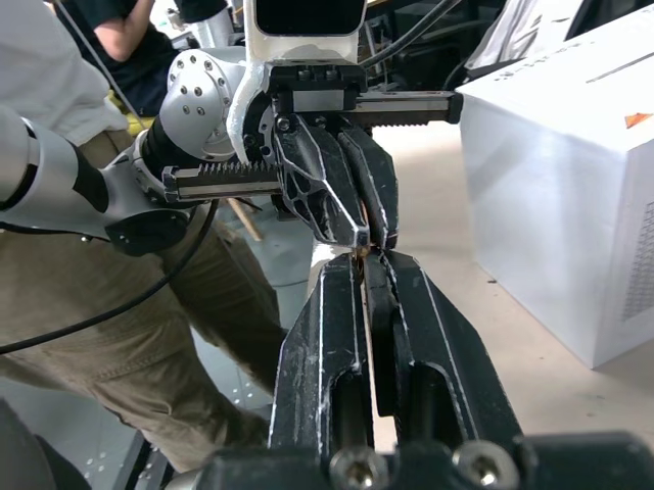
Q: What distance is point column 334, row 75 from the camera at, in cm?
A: 15.8 centimetres
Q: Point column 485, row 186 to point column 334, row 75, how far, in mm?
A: 172 millimetres
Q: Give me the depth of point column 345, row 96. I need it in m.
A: 0.160 metres
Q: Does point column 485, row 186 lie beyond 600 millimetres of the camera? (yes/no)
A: no
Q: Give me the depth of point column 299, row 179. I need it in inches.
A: 5.3 inches
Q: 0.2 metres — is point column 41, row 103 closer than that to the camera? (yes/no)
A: no
